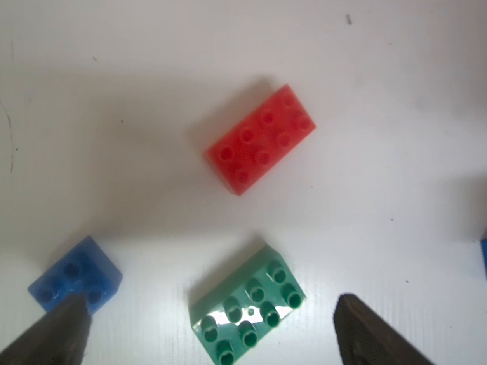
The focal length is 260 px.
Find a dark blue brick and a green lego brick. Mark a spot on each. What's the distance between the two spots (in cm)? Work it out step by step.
Dark blue brick: pixel (85, 273), depth ≈ 13.3 cm
Green lego brick: pixel (258, 295), depth ≈ 15.0 cm
Difference in the image plane ≈ 9.3 cm
Depth difference = 15.0 − 13.3 = 1.7 cm
Total distance = √(difference in the image plane² + depth difference²) = √(9.3² + 1.7²) = 9.5 cm
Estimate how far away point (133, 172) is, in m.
0.158
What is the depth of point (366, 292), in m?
0.183
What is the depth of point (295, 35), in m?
0.178
